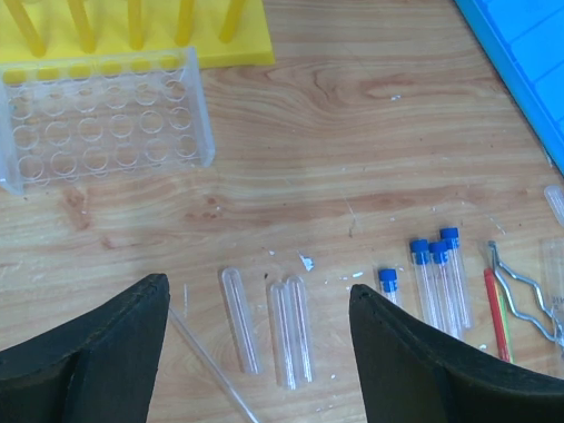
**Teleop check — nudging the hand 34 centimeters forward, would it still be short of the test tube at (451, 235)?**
no

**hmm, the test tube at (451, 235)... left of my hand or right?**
right

